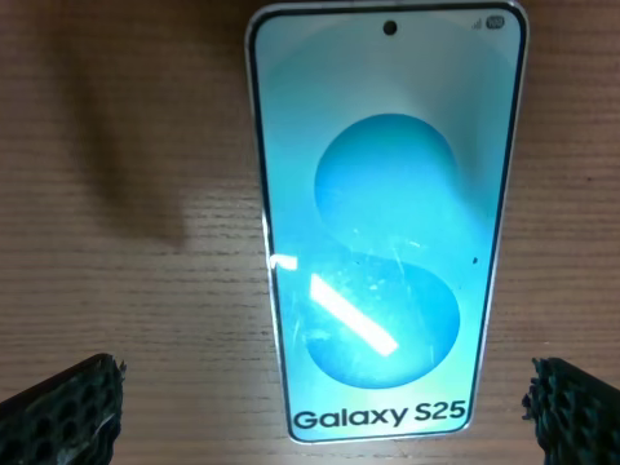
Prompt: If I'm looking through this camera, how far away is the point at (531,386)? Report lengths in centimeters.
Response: 15.9 cm

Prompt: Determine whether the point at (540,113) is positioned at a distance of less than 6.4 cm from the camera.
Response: No

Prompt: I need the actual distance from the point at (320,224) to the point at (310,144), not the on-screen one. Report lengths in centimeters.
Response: 2.2 cm

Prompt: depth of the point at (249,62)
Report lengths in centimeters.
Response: 10.2 cm

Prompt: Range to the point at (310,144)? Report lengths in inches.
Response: 4.3 in

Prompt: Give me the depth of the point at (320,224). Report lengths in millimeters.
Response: 117 mm

